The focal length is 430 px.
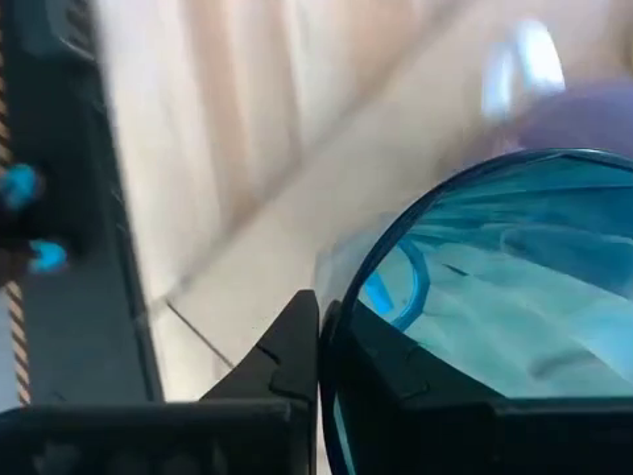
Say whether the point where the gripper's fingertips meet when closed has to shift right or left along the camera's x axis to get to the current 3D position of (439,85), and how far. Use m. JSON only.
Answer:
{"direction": "right", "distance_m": 0.072}

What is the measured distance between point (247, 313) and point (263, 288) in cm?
2.0

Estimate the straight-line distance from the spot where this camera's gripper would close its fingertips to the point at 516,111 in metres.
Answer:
0.22

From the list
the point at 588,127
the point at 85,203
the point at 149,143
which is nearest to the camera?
the point at 588,127

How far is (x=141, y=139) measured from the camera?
1.042 ft

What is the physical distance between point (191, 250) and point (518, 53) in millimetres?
258

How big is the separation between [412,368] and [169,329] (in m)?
0.30

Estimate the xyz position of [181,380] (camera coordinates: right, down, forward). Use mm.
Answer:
(-109, 115, 340)

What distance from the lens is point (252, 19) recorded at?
12.14 inches

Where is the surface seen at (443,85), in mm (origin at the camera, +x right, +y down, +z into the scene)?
(78, -94, 271)

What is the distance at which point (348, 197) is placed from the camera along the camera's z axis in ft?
0.92

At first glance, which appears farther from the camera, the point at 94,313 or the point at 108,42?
the point at 94,313

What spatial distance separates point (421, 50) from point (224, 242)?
0.619 feet

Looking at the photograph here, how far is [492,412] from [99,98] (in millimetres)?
348

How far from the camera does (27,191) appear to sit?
1.06 metres

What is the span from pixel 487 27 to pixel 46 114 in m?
1.17

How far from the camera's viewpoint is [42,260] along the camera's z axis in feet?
3.45

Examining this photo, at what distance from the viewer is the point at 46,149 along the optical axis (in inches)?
43.24

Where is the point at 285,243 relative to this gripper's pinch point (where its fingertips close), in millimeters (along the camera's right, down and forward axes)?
(-25, -15, 173)

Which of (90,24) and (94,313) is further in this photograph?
(94,313)

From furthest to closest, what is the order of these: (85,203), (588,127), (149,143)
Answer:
(85,203)
(149,143)
(588,127)

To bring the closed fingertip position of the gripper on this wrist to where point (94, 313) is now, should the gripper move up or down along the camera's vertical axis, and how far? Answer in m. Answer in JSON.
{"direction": "down", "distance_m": 0.190}

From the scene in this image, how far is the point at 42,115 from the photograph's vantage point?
3.569ft

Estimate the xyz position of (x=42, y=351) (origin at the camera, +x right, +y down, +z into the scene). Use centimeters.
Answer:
(-77.0, 32.1, 116.0)

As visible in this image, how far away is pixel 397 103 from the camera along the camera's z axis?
0.27 m

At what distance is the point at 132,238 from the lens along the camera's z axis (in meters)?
0.33

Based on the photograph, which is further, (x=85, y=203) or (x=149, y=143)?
(x=85, y=203)
